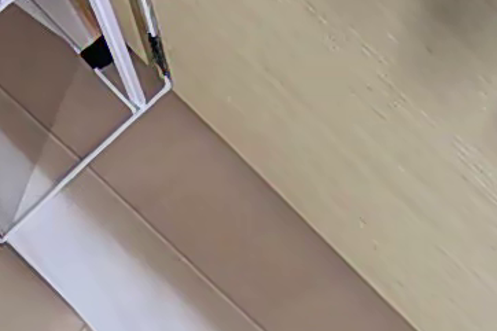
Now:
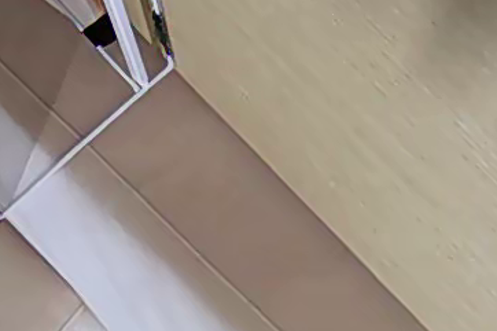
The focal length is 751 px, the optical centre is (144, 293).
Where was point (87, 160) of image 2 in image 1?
[86, 181]
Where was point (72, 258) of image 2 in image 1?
[73, 280]
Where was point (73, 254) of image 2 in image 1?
[74, 276]
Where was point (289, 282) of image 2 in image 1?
[290, 299]
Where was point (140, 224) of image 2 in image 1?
[140, 245]
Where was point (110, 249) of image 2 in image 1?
[111, 270]
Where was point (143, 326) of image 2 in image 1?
out of view
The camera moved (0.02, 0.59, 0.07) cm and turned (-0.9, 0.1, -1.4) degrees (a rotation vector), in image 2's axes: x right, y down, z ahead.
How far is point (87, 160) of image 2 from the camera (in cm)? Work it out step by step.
In image 1: (86, 181)
Lens distortion: small
Without the rotation = (86, 181) rotated by (0.9, -0.1, 1.4) degrees = (87, 167)
Shift in y = 167 - 160 = 7 px, too small to triangulate
Depth by eye: about 53.2 cm
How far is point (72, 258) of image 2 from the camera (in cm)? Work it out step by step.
In image 1: (73, 280)
Lens distortion: small
Without the rotation = (73, 280) rotated by (0.9, -0.1, 1.4) degrees = (72, 266)
Shift in y = 266 - 258 = 8 px, too small to triangulate
Depth by eye: about 52.5 cm
